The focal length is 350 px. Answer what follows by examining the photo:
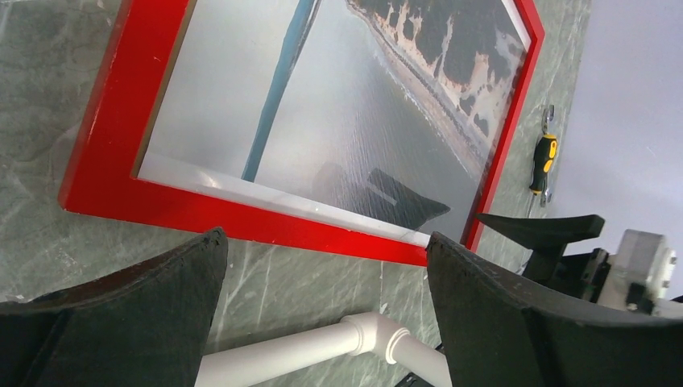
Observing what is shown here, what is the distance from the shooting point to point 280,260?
0.252 m

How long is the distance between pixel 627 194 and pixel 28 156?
91.4 cm

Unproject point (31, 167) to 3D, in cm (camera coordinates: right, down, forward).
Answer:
(-13.0, -1.2, 14.4)

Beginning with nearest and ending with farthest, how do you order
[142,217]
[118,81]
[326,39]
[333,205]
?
1. [118,81]
2. [142,217]
3. [326,39]
4. [333,205]

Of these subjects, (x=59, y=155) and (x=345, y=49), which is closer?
(x=59, y=155)

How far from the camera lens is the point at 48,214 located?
15.2 cm

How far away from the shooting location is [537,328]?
2.53 inches

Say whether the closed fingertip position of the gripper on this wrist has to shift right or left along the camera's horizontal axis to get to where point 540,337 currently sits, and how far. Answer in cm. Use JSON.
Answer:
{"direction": "right", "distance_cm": 4.3}

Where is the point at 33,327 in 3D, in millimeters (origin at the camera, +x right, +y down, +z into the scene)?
(-49, 21, 55)

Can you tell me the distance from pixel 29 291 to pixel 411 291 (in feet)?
1.111

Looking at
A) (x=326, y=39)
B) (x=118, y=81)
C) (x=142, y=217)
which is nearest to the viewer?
(x=118, y=81)

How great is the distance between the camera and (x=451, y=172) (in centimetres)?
38.0

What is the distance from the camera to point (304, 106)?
8.88 inches

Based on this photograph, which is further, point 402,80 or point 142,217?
point 402,80

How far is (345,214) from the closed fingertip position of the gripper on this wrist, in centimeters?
12.6

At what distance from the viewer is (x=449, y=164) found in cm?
37.4

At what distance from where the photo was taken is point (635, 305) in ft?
0.827

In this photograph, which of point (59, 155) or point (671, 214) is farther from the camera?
point (671, 214)

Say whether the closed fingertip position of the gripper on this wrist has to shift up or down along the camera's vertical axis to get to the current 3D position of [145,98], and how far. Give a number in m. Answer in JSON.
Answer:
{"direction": "up", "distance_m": 0.061}

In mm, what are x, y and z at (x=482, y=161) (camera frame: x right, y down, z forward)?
(175, -42, 428)

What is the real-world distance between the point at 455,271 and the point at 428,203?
0.259 metres

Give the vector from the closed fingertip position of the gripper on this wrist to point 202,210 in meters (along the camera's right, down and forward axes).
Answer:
(-0.068, -0.009, 0.038)

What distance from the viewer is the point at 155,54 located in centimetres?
15.4

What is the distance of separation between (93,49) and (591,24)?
84.1cm

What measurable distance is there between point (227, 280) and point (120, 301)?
15.3 cm

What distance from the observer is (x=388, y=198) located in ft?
1.019

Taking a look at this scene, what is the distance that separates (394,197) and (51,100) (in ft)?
0.807
